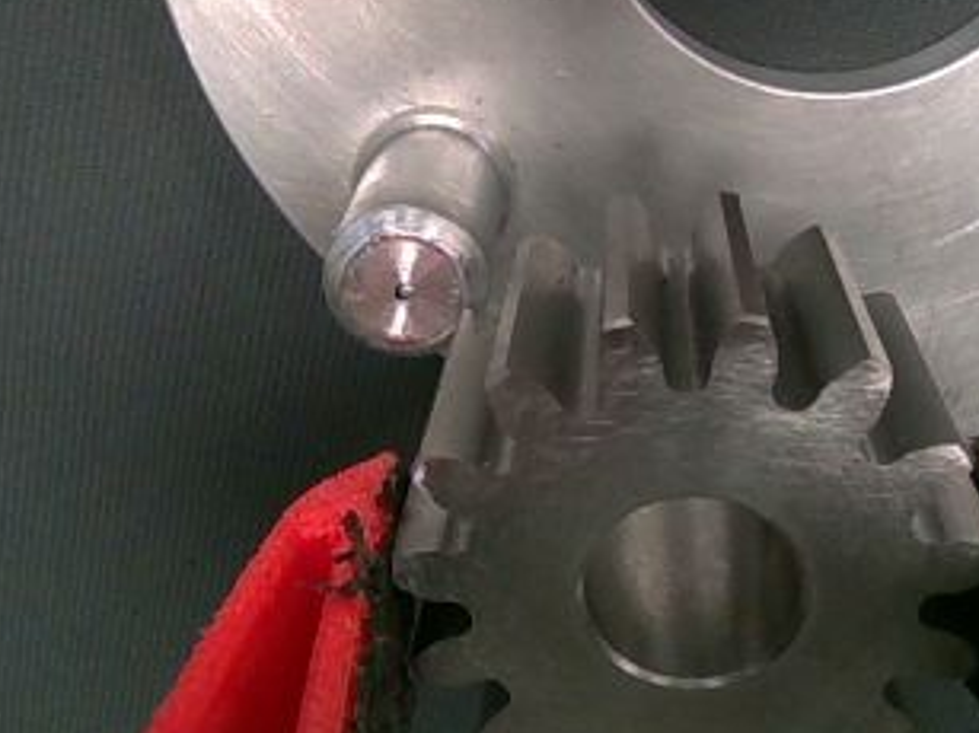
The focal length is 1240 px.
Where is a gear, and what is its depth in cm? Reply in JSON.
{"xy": [684, 380], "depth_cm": 7.8}
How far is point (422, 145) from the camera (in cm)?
12.1
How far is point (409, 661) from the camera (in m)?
0.08
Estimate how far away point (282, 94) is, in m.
0.13
